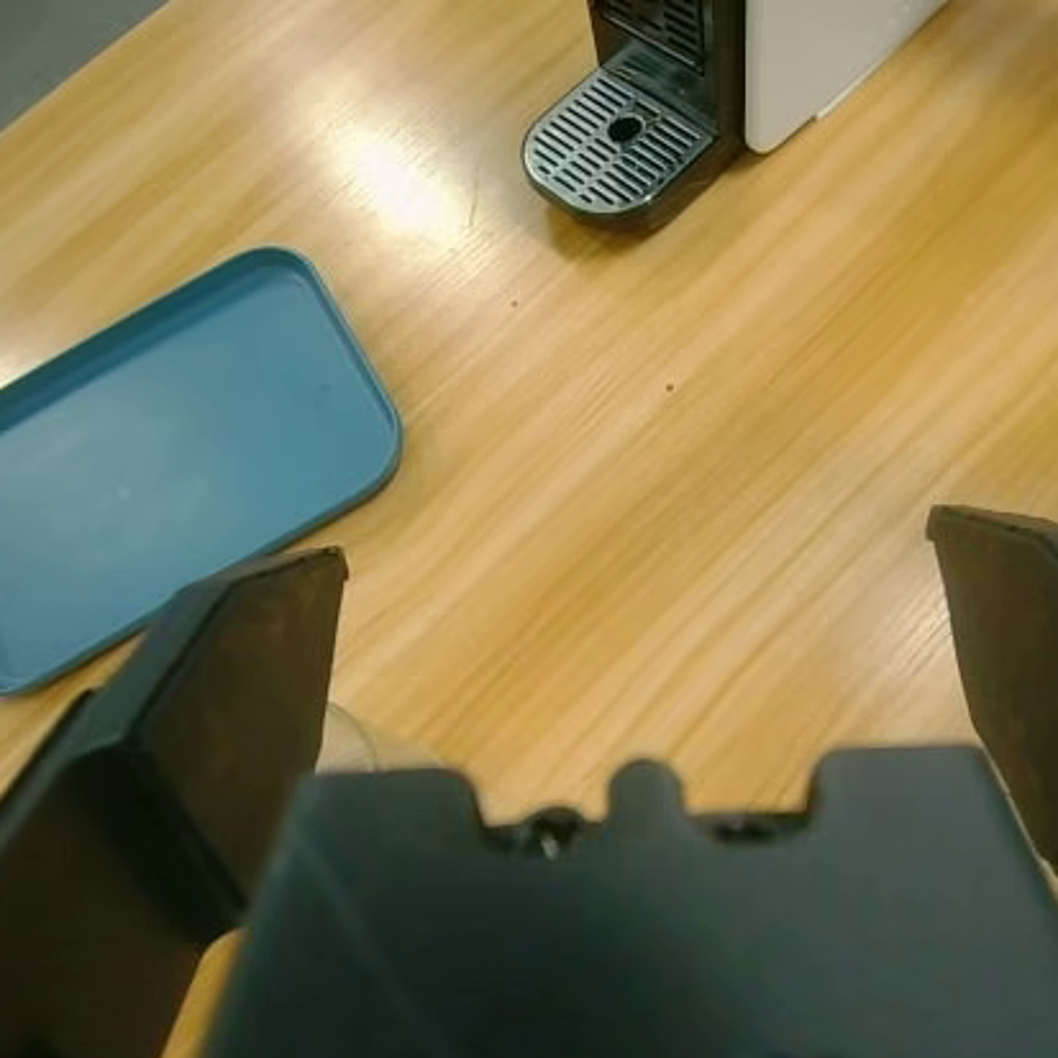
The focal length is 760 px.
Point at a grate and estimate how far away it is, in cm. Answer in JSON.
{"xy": [608, 144], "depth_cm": 38.3}
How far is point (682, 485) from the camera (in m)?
0.352
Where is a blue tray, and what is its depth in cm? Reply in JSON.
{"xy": [226, 418], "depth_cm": 39.3}
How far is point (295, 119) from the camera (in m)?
0.454
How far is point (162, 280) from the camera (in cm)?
42.7
